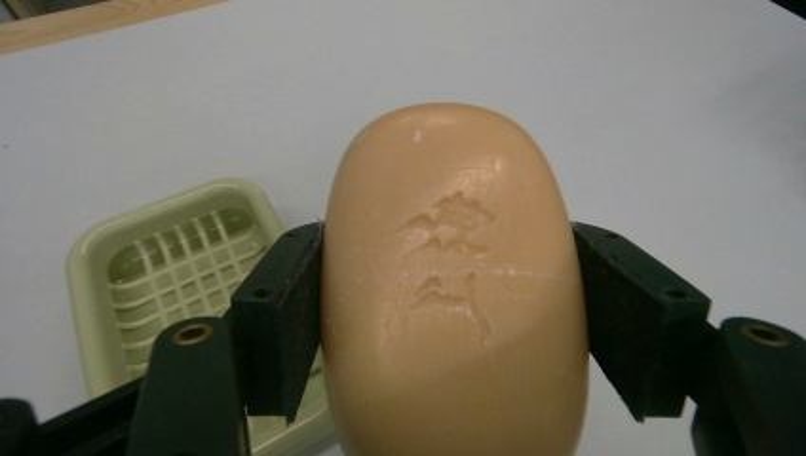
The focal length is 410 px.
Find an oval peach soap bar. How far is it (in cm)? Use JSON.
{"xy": [455, 341], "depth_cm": 7.1}
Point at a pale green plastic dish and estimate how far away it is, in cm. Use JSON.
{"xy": [160, 263], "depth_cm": 18.8}
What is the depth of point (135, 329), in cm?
17.0
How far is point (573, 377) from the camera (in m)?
0.076
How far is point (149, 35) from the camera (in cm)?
29.6
